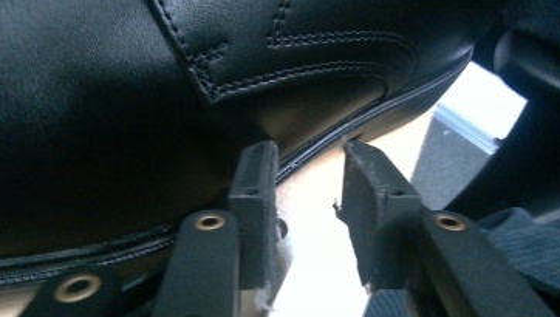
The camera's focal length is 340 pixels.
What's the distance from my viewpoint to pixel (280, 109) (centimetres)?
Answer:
~11.3 centimetres.
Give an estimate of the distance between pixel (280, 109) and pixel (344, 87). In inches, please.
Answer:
~1.2 inches.
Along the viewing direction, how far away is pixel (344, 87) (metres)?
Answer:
~0.128 metres.
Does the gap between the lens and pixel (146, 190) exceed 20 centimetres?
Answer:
No.
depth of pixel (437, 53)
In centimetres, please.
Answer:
~16.1 centimetres.
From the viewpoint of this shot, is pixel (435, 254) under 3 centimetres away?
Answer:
No.
